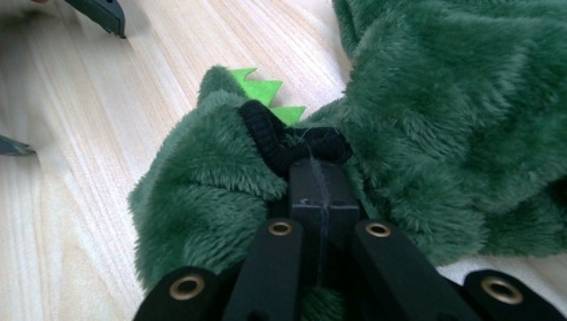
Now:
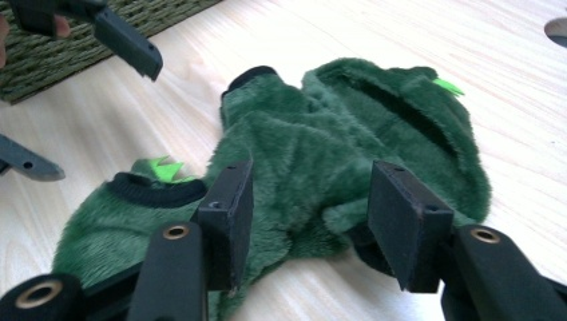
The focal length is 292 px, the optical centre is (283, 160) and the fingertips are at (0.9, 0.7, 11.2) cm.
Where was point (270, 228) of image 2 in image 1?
[465, 204]
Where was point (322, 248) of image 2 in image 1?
[543, 244]
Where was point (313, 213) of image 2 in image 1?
[545, 186]
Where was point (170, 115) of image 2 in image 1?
[250, 11]
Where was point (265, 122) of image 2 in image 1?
[444, 18]
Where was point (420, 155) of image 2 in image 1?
out of view
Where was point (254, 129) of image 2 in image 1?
[420, 30]
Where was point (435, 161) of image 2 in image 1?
out of view
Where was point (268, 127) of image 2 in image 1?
[453, 26]
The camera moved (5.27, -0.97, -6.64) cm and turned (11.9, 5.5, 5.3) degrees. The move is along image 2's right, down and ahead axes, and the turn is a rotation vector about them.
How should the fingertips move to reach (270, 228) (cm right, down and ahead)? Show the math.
In image 1: (465, 204)
Lens distortion: small
Without the rotation = (465, 204) rotated by (-11.9, -5.5, -5.3) degrees = (442, 249)
Shift in x = 442 - 270 = 172 px
Pixels from centre = 442 - 283 = 159 px
Depth = (focal length · move right - pixels from centre · move ahead) / shift = (292 · 5.27 - 159 · (-6.64)) / 172 = (1538.84 - (-1055.76)) / 172 = 2594.6 / 172 = 15.1 cm
Right of the camera = (x - centre x) · depth / focal length = (270 - 283) · 15.1 / 292 = -0.7 cm
Down from the camera = (y - centre y) · depth / focal length = (228 - 160) · 15.1 / 292 = 3.5 cm
Offset = (right, down, depth) - fingertips = (-0.7, 3.5, 15.1) - (0.9, 0.7, 11.2) = (-1.6, 2.8, 3.9) cm
Would closing now pinch that exact spot? no
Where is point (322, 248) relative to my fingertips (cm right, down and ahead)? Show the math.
In image 1: (543, 244)
Lens distortion: small
Without the rotation = (543, 244) rotated by (-11.9, -5.5, -5.3) degrees = (522, 281)
Shift in x = 522 - 322 = 200 px
Pixels from centre = 522 - 283 = 239 px
Depth = (focal length · move right - pixels from centre · move ahead) / shift = (292 · 5.27 - 239 · (-6.64)) / 200 = (1538.84 - (-1586.96)) / 200 = 3125.8 / 200 = 15.6 cm
Right of the camera = (x - centre x) · depth / focal length = (322 - 283) · 15.6 / 292 = 2.1 cm
Down from the camera = (y - centre y) · depth / focal length = (248 - 160) · 15.6 / 292 = 4.7 cm
Offset = (right, down, depth) - fingertips = (2.1, 4.7, 15.6) - (0.9, 0.7, 11.2) = (1.2, 4.0, 4.4) cm
Would closing now pinch that exact spot? no
